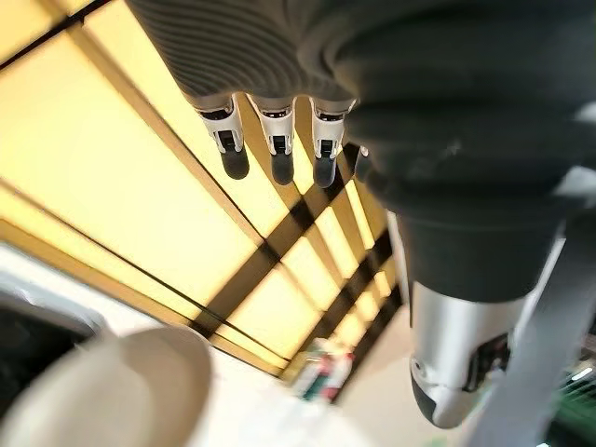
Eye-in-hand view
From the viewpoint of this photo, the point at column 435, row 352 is 3.2 inches away.
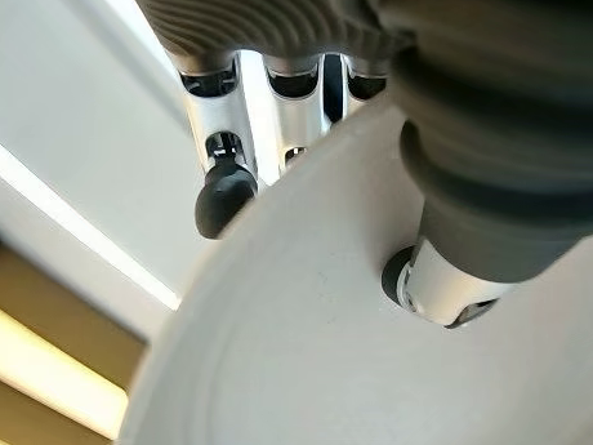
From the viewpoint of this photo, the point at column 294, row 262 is 3.9 inches away.
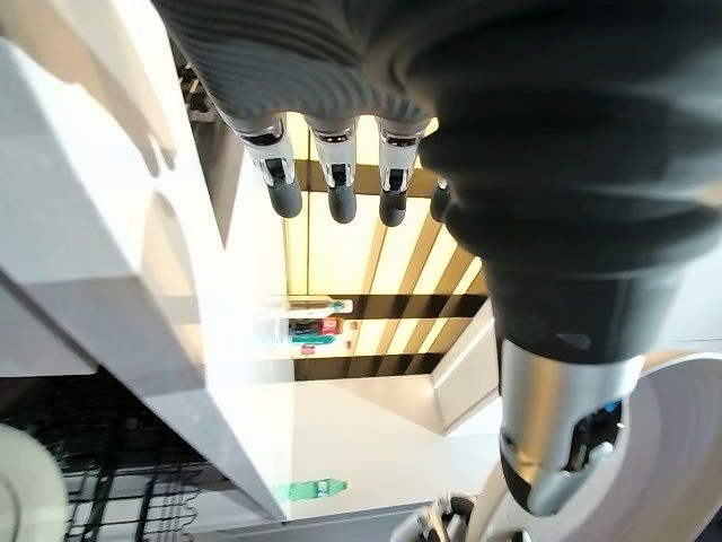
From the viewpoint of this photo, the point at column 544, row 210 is 2.2 inches away.
